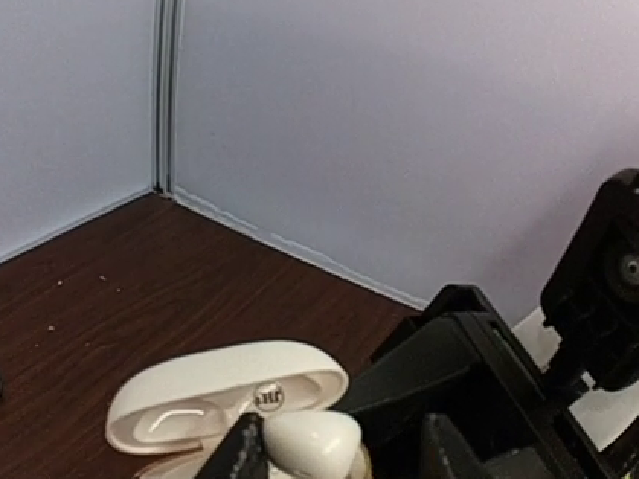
If the end effector wanted to touch the lid at (183,401), how should it shift along each of its own axes, in m? No need to be exact. Reply in plain English.

In gripper coordinates, the offset from the fingertips to the lid at (183,401) is 0.03 metres left, 0.01 metres up and 0.00 metres forward.

Depth estimate for the earbud, please. Use m. No need to be exact. Reply in plain English.

The distance between the camera and the earbud comes out to 0.09 metres.

